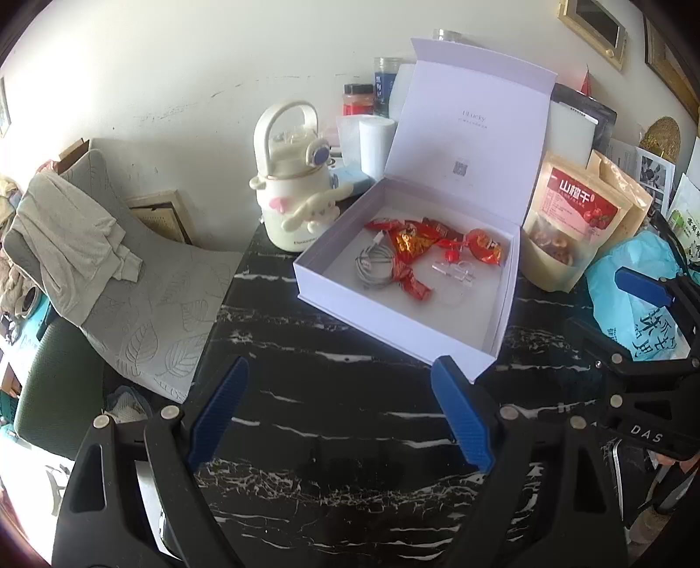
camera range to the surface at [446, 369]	0.10 m
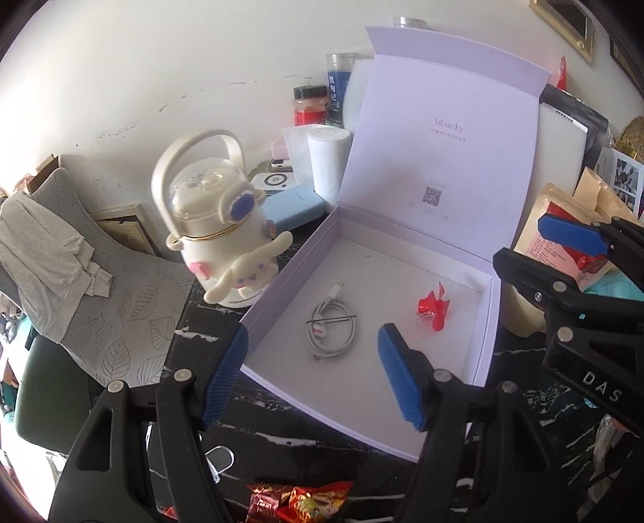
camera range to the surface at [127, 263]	0.67 m
